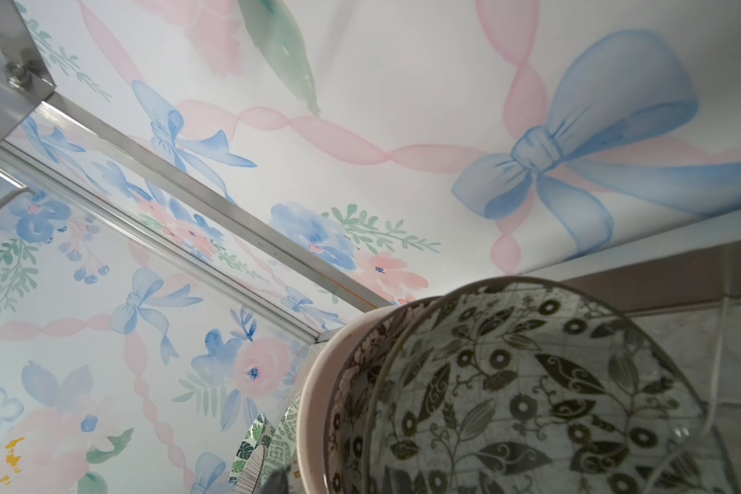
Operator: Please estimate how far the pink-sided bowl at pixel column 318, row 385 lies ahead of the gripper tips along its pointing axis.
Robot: Around 6cm forward.
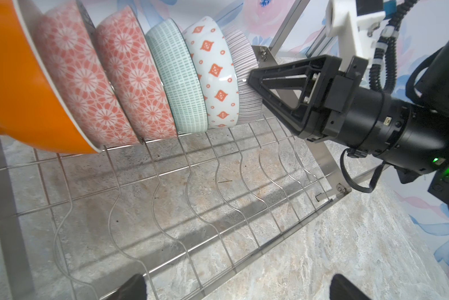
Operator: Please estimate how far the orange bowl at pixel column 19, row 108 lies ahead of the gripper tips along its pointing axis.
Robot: Around 7cm forward.
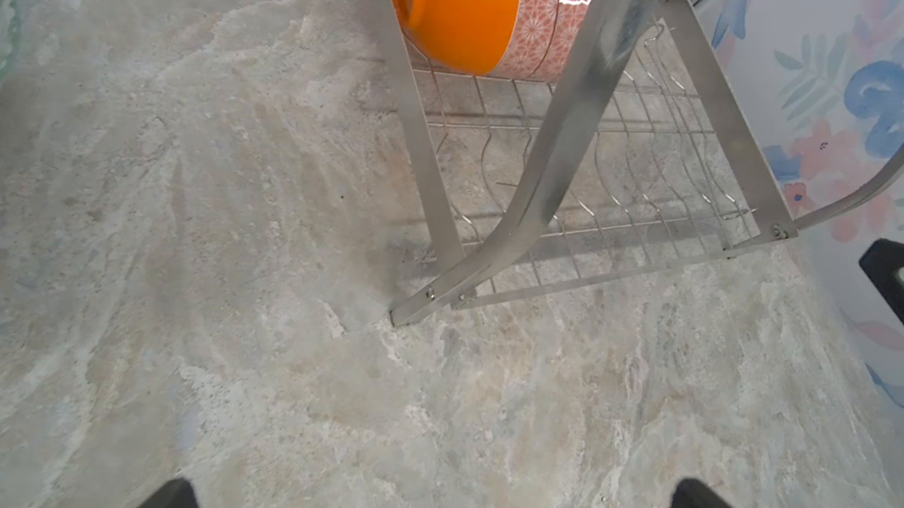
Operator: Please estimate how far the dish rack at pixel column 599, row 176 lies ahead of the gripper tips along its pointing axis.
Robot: Around 37cm forward.
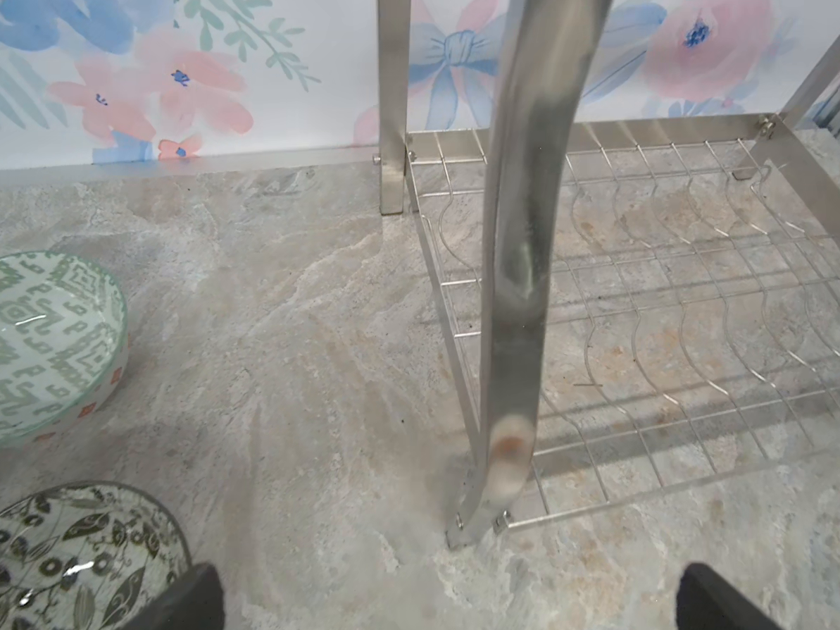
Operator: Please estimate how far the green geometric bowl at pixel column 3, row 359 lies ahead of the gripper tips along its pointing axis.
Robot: Around 20cm forward.
